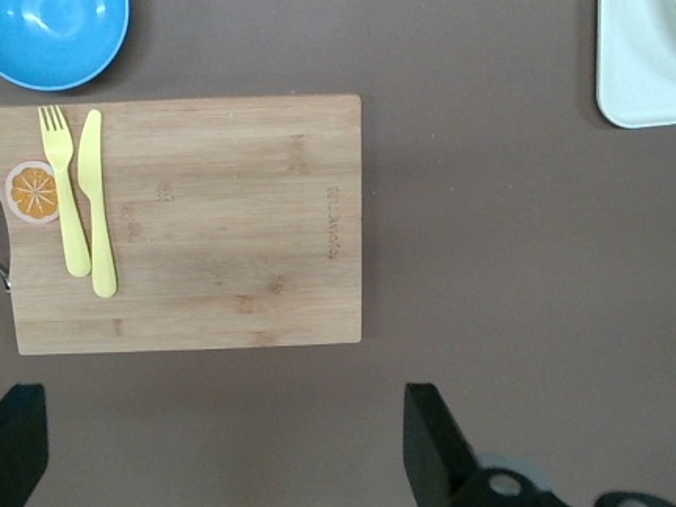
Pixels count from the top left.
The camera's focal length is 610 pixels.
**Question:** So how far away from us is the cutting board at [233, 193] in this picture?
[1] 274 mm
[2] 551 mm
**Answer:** 2

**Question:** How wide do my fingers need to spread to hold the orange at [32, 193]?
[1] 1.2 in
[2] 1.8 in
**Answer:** 2

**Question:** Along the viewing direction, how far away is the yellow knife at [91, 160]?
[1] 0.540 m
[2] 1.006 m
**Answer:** 1

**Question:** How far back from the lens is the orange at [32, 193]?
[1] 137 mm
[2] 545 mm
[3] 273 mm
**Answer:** 2

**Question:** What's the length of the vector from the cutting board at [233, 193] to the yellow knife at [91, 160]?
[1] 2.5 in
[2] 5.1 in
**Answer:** 2

